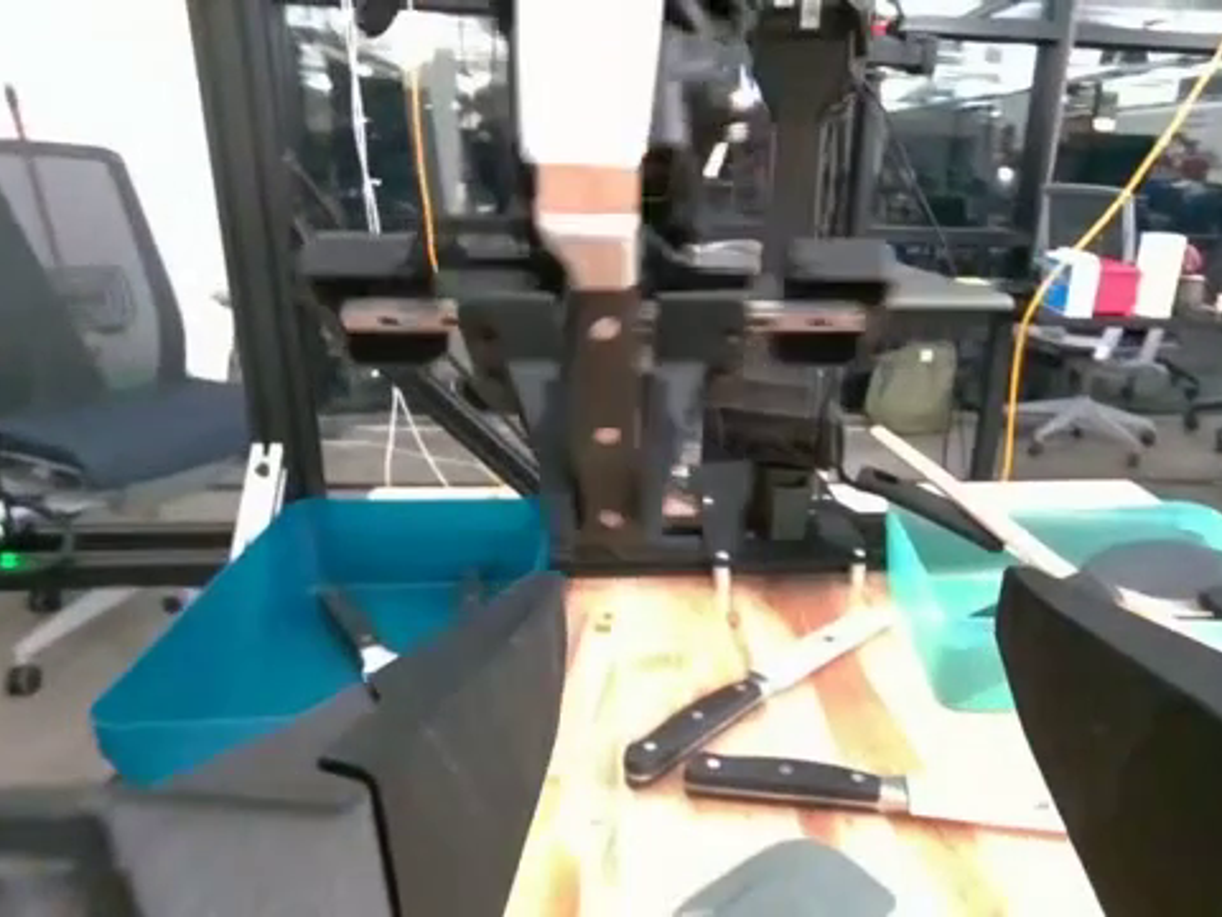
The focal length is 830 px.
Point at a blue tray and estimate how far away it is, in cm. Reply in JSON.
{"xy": [253, 658], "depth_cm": 49.7}
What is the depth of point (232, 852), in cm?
4.3
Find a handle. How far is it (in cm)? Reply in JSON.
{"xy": [655, 752], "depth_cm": 43.3}
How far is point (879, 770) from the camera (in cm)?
44.4
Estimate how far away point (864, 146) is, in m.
1.490
